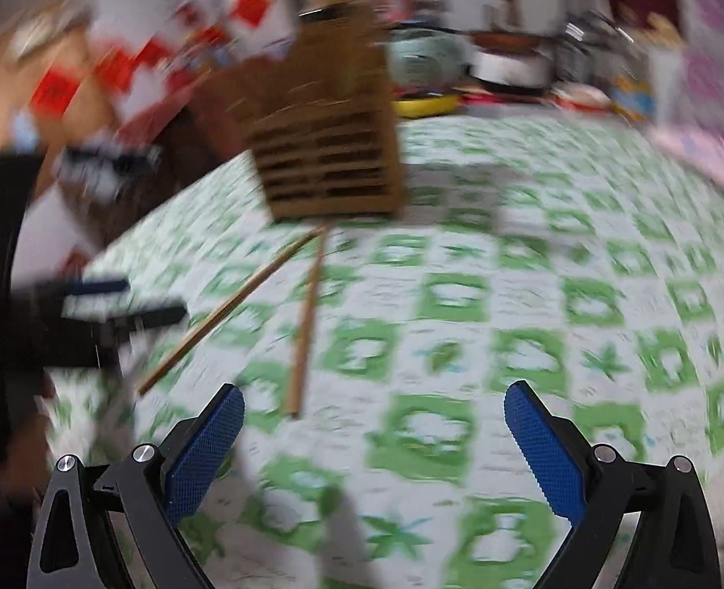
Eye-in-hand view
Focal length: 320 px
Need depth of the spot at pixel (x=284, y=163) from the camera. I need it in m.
0.280 m
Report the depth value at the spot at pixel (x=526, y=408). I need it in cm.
9.0 cm
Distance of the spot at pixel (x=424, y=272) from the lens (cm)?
21.9 cm
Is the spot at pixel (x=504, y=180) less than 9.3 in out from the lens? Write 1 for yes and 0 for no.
0
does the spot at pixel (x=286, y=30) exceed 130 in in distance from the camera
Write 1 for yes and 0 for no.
0
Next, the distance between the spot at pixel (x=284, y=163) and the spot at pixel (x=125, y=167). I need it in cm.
177.9 cm
